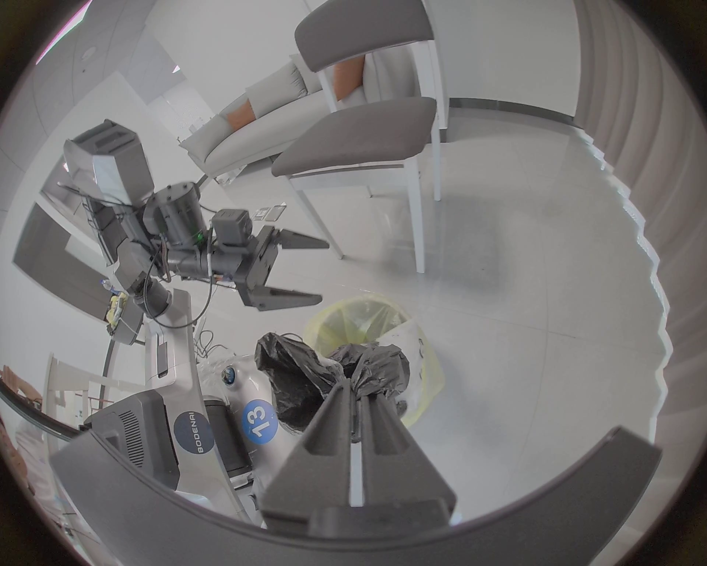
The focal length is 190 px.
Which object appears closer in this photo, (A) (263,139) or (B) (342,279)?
(B) (342,279)

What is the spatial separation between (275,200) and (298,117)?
612 millimetres

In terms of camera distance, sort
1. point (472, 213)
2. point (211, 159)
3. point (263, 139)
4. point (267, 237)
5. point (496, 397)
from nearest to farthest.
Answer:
point (267, 237), point (496, 397), point (472, 213), point (263, 139), point (211, 159)

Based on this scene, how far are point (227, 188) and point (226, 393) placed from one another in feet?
7.917

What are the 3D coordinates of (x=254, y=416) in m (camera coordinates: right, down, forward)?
(-0.216, 0.289, 0.336)

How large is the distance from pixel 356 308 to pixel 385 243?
42.3 cm

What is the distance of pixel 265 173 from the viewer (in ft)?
5.294

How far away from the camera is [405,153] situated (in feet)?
0.910

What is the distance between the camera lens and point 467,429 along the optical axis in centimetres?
38.4

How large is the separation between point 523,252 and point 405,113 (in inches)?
23.11

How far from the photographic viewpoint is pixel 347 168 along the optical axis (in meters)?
0.378

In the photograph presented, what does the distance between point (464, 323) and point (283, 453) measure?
567 millimetres

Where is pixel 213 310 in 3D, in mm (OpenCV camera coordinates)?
(-807, 153, 949)

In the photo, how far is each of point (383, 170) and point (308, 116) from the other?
1.149 m

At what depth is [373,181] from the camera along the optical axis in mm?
378

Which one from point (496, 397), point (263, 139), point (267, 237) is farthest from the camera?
point (263, 139)

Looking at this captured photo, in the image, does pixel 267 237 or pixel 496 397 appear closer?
pixel 267 237

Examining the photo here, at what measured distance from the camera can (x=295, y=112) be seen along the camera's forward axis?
3.340ft

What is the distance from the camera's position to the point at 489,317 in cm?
49.5

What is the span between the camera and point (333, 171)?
392mm

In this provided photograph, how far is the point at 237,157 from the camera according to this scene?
1.534 m

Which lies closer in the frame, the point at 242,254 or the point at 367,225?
the point at 242,254

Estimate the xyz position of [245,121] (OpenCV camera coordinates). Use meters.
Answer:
(-1.163, -1.757, 1.504)
